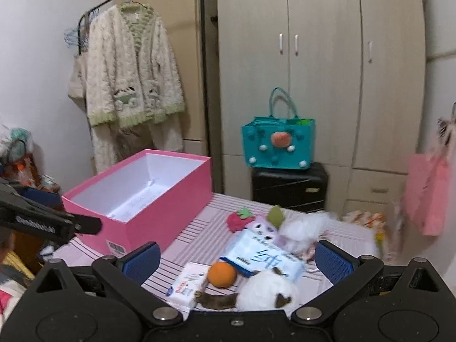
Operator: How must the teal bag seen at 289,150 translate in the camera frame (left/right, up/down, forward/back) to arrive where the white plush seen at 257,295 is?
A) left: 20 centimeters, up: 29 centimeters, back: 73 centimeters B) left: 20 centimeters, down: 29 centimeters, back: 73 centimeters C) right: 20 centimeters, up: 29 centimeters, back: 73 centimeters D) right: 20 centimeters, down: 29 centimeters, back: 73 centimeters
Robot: B
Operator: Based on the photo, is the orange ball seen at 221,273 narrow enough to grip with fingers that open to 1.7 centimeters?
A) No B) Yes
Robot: A
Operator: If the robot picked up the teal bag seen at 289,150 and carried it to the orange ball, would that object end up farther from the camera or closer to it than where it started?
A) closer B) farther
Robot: A
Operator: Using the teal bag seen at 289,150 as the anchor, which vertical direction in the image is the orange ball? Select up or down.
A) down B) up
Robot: A
